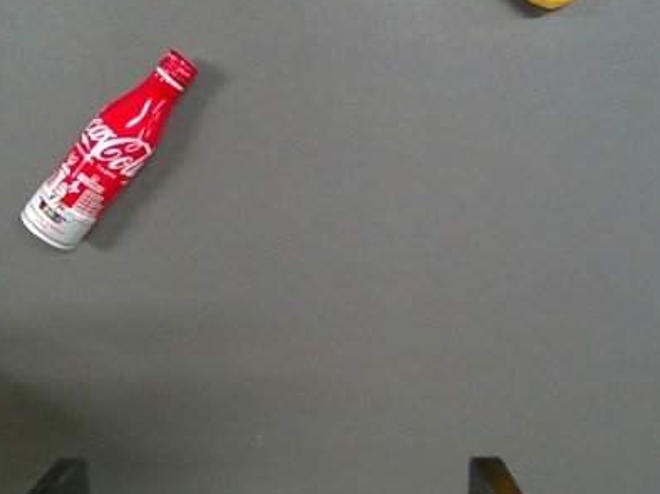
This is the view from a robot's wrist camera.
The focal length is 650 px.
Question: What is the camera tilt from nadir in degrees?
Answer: 11 degrees

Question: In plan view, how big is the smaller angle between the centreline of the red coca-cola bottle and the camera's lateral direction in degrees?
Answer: 48 degrees

